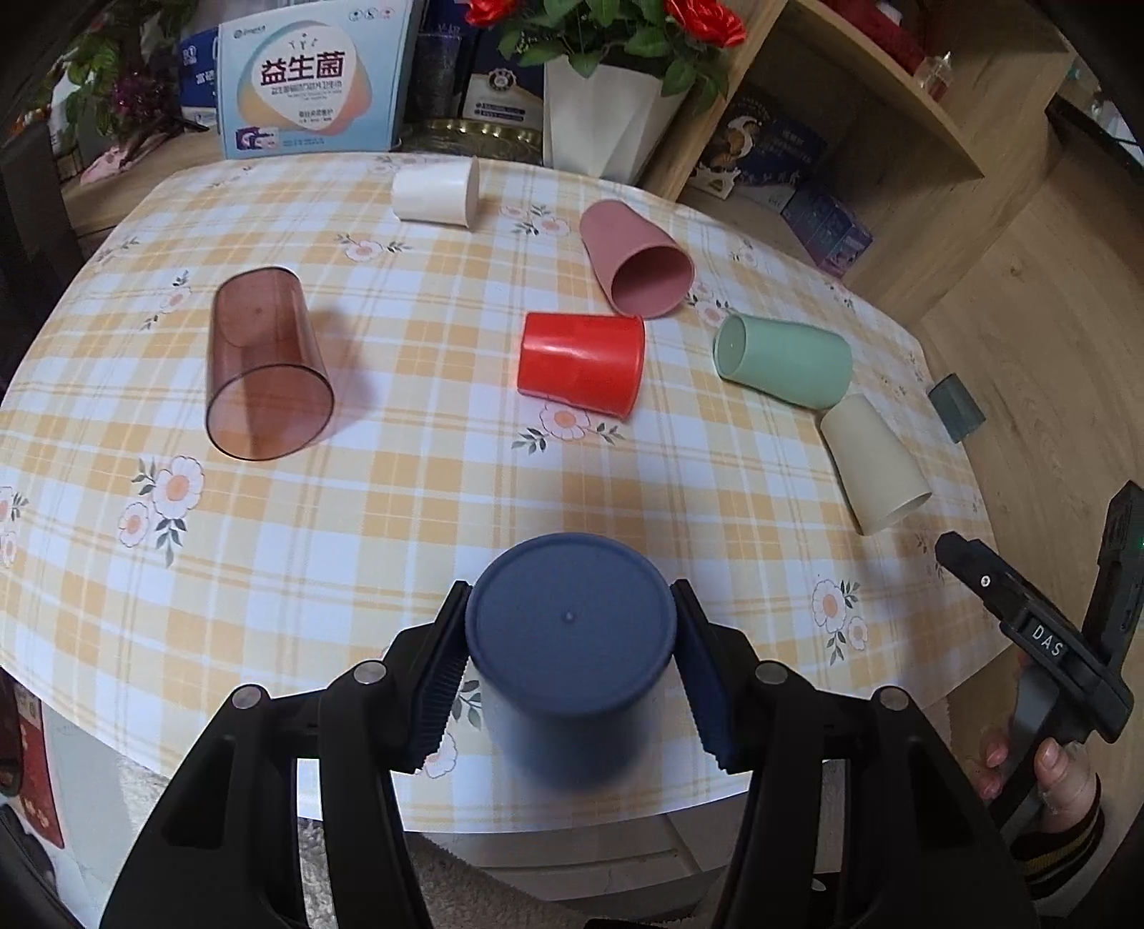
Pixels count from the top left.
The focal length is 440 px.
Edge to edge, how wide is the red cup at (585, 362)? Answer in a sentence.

For the red cup at (585, 362), the width is 6.8 cm.

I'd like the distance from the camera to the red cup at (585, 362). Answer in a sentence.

Measured from the camera, the red cup at (585, 362) is 23.7 cm away.

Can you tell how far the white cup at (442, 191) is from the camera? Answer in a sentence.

The picture puts the white cup at (442, 191) at a depth of 29.5 cm.

